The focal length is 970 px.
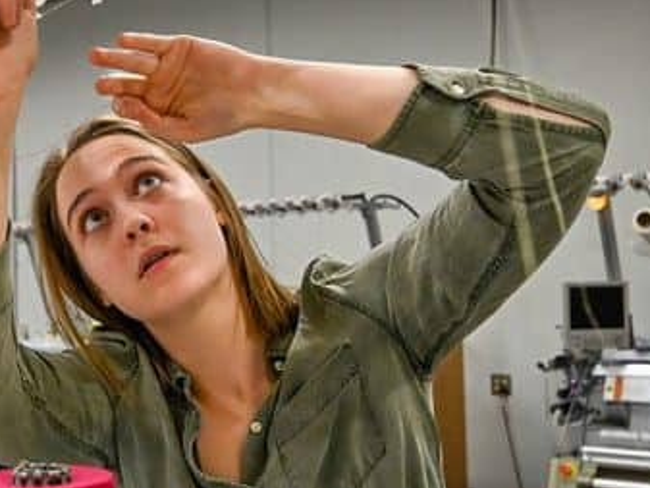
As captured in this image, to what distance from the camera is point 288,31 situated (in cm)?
438

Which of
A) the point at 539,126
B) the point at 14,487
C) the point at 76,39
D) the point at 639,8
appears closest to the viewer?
the point at 14,487

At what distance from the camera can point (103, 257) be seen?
0.92 m

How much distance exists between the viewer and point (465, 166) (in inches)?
34.6

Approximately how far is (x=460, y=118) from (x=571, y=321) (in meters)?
2.18

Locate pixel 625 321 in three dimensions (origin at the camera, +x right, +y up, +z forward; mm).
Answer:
(824, -223, 2955)

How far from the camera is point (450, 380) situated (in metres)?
3.70

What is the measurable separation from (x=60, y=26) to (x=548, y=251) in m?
4.27

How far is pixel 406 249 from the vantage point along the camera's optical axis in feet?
3.44

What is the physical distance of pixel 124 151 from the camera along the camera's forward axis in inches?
36.7

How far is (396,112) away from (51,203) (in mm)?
404

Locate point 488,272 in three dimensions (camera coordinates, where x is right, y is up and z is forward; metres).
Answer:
(0.15, -0.03, 0.99)

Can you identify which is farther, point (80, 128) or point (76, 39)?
point (76, 39)

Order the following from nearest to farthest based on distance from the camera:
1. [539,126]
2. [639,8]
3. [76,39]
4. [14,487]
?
[14,487] → [539,126] → [639,8] → [76,39]

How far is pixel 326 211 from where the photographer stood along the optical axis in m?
3.87

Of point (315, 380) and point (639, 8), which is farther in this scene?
point (639, 8)

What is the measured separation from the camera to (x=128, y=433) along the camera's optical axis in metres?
1.04

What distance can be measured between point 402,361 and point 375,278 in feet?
0.31

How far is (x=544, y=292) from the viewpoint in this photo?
12.6ft

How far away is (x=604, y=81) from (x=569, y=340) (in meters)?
1.27

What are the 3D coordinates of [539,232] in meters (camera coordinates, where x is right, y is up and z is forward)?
(0.19, 0.01, 0.95)

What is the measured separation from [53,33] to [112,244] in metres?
4.25

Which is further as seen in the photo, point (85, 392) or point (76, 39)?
point (76, 39)
